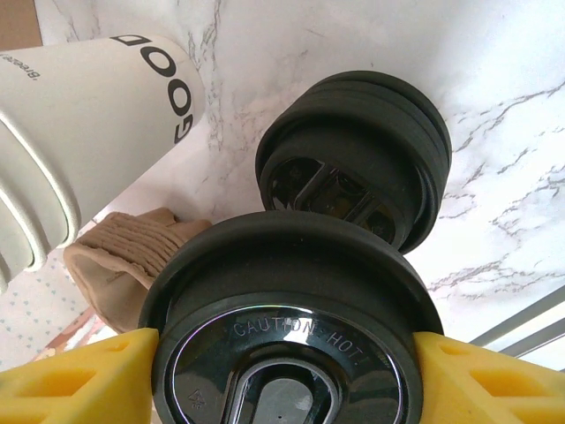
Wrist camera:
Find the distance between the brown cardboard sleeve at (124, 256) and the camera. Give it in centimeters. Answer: About 22 cm.
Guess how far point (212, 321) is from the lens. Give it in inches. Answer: About 3 in.
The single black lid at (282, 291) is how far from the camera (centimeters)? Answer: About 7 cm.
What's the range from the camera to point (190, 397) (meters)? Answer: About 0.09 m.
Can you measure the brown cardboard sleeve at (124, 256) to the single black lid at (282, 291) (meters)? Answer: About 0.18 m.
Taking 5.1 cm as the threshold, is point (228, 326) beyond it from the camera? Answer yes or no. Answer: Yes.
